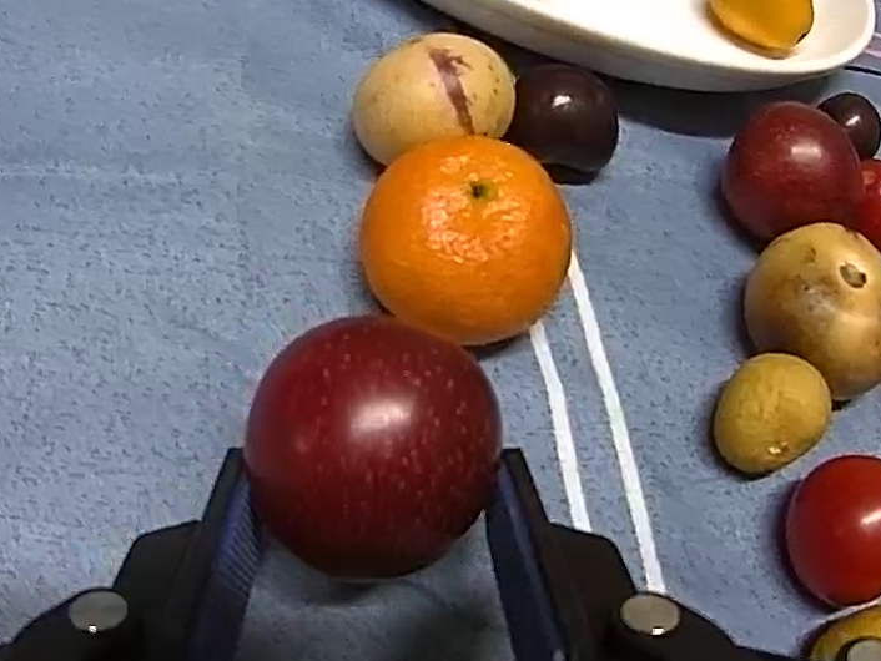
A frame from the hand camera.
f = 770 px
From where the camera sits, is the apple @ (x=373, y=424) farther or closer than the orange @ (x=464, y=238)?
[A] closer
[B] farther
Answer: A
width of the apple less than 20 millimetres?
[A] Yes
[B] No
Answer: B
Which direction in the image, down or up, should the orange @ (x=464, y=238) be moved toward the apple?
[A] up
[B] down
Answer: B
